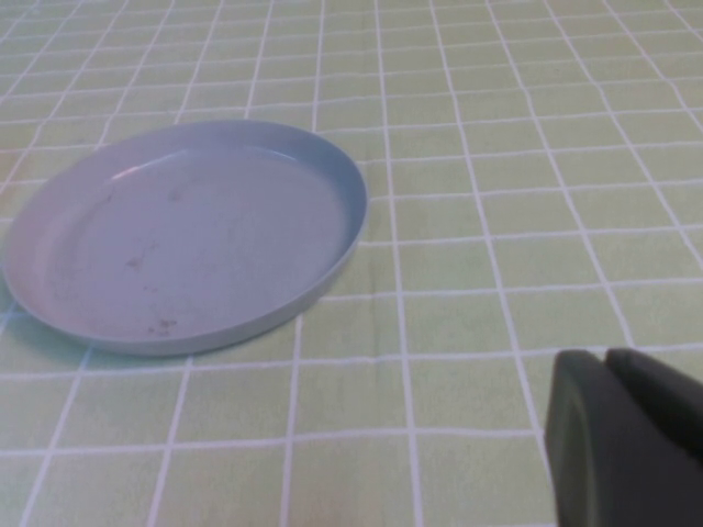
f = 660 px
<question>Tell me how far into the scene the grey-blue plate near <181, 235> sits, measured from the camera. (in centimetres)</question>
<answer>37.6cm</answer>
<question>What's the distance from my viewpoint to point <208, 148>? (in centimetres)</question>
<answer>43.6cm</answer>
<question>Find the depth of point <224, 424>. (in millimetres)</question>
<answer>281mm</answer>
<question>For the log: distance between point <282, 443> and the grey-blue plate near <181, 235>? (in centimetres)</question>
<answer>15.3cm</answer>
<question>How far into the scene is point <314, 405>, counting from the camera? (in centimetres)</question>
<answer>28.6cm</answer>
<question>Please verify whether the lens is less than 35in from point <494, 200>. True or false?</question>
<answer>true</answer>
